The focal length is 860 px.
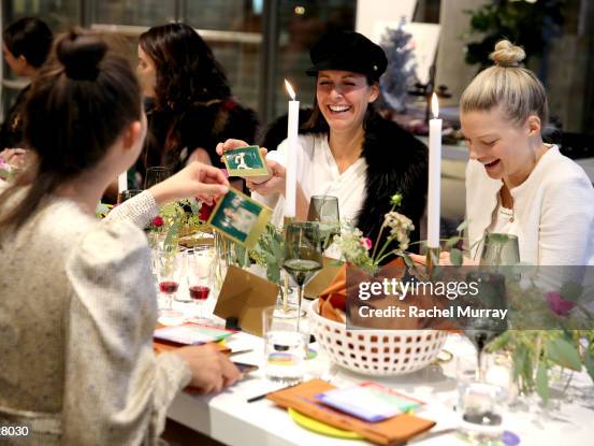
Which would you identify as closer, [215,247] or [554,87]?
[215,247]

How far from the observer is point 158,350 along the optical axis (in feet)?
5.68

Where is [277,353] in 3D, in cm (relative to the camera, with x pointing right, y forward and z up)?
(-4, 168, -26)

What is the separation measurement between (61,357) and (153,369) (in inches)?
6.0

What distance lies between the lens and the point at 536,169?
2459 mm

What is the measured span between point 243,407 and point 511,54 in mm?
1393

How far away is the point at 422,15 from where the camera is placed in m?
5.27

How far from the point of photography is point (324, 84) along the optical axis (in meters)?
2.98

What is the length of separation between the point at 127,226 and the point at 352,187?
1712 millimetres

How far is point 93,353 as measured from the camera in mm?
1334

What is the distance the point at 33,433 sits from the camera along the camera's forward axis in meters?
1.43

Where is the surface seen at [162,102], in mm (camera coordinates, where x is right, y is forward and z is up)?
(-609, 3886, 545)

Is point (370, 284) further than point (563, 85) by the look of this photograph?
No

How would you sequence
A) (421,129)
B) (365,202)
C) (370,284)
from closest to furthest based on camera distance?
(370,284) < (365,202) < (421,129)

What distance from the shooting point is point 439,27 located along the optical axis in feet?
16.5

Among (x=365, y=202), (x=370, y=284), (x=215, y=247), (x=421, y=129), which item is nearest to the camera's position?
(x=370, y=284)

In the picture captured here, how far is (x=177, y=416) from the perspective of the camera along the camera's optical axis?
1.61m

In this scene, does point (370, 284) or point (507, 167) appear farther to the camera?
point (507, 167)

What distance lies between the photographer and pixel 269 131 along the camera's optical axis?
3.25 m

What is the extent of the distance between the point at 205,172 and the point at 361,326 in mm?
573

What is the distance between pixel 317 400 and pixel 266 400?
104 millimetres

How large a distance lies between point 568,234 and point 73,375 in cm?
151

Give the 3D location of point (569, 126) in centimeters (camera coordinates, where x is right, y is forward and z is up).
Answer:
(187, 591, 66)
